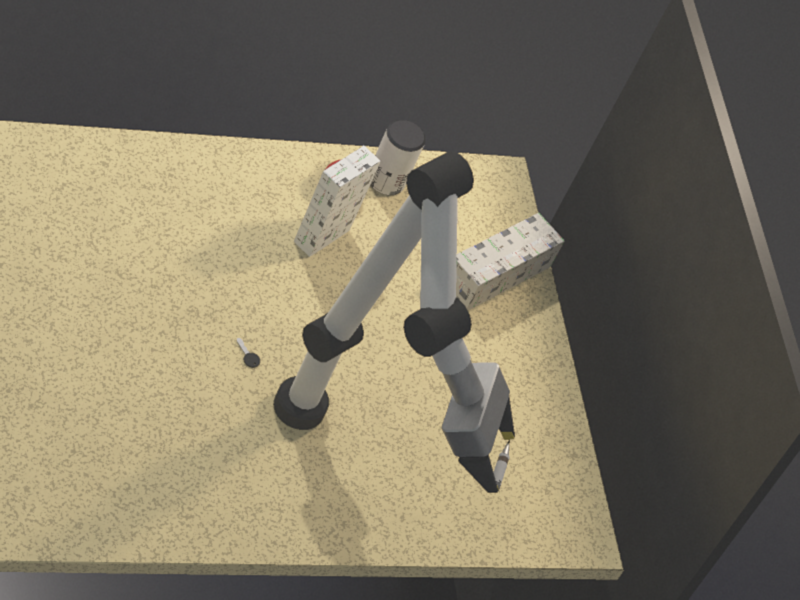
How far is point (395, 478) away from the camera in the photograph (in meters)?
3.822

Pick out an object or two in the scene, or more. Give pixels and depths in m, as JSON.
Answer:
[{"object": "key", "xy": [249, 356], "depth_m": 3.876}, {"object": "can", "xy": [397, 156], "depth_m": 4.084}]

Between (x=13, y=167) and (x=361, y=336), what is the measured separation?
0.665 m

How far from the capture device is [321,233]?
3.993m

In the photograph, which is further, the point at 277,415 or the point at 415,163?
the point at 415,163

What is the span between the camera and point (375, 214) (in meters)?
4.130

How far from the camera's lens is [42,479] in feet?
11.934

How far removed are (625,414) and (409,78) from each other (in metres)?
1.685

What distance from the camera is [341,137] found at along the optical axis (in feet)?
17.971

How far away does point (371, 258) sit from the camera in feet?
11.542

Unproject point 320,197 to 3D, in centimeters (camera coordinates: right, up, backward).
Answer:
(-12.4, 16.0, -394.4)

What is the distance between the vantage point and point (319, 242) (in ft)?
13.184

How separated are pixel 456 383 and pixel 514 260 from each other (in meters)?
0.700

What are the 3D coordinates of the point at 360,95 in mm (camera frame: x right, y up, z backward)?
(-87, 450, -5570)

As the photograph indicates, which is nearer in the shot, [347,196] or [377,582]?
[347,196]

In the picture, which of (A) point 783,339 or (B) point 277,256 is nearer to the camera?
(A) point 783,339

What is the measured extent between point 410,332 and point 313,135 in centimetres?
216.5

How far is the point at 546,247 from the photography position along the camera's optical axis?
13.442 ft
